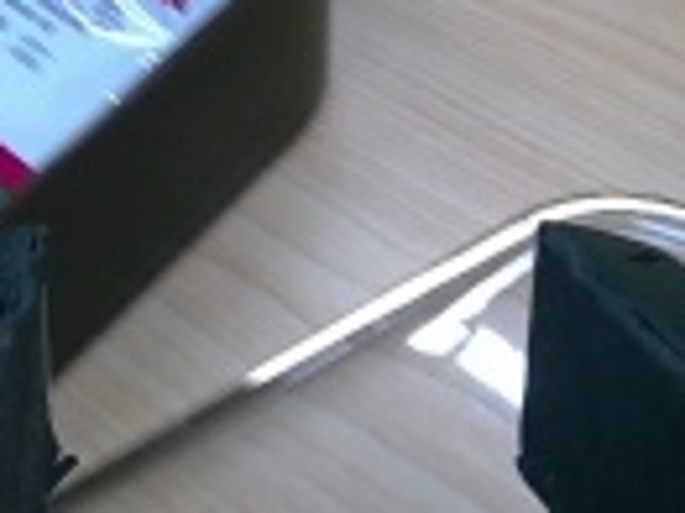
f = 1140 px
the surface at (635, 54) or the surface at (70, 348) nearer to camera
Answer: surface at (70, 348)
Find the distance between the surface at (509, 342) and the camera. I need it in m.
Answer: 0.249
Depth estimate for the surface at (342, 212), please. I need it in m.
Answer: 0.266
How far is the surface at (311, 274) from me, looking through this camera? I need it in m.
Answer: 0.256
Relative to the camera, is the surface at (112, 201) farther off than the surface at (389, 54)?
Answer: no
Length of the straight line joining the surface at (635, 54) and the surface at (112, 201)? I need it in m.
Answer: 0.148
Now find how far the surface at (389, 54) is from the surface at (509, 342). I need it in m.
Answer: 0.085
